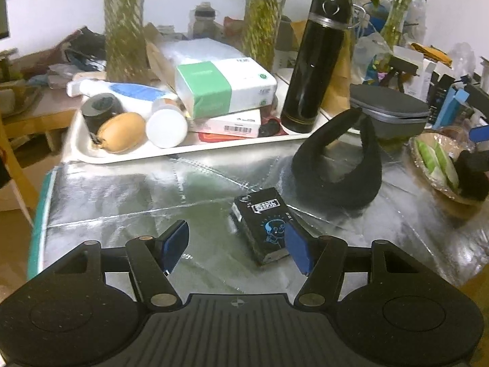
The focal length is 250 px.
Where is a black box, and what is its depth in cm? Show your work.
Pixel: (262, 214)
Endpoints: (244, 235), (289, 211)
Apparent size = sqrt((289 - 244)**2 + (235 - 211)**2) = 51 px
Real size ~ 5.2 cm
Depth = focal length * real size / apparent size = 250 * 5.2 / 51 = 25.5 cm
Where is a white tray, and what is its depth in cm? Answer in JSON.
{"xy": [84, 151], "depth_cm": 29.5}
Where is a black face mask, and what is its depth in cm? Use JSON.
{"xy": [358, 188], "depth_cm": 29.3}
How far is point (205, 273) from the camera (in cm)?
21.6
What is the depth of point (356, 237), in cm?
27.3
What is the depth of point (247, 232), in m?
0.238
